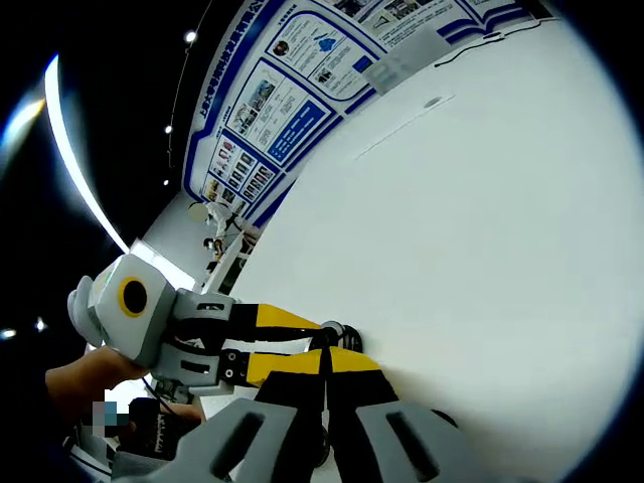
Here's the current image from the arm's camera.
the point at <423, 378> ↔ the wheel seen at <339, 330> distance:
6.5 cm
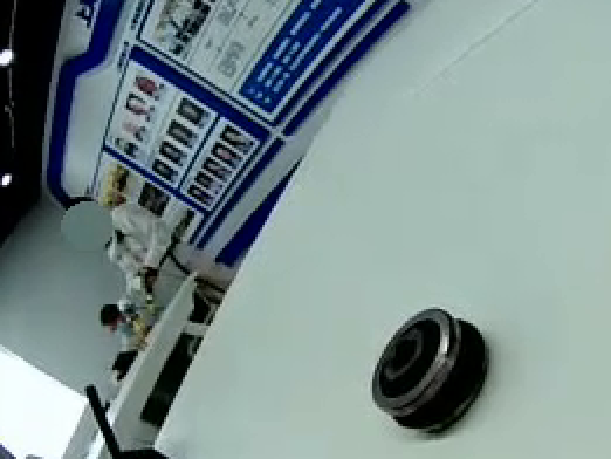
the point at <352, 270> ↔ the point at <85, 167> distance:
409.5 cm
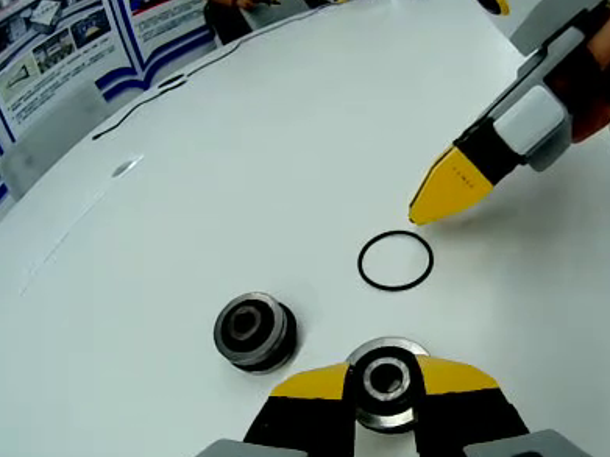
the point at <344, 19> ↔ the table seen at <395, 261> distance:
94.7 cm
